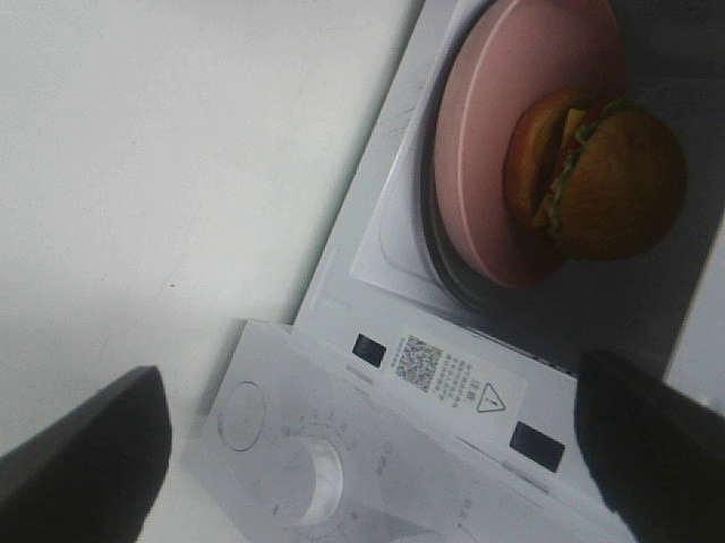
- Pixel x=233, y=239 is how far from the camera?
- It's 12.9 in away.
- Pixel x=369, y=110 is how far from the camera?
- It's 14.6 in away.
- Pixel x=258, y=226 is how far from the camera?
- It's 13.2 in away.
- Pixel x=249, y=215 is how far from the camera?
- It's 13.0 in away.
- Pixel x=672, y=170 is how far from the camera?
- It's 13.5 in away.
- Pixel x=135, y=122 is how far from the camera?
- It's 10.7 in away.
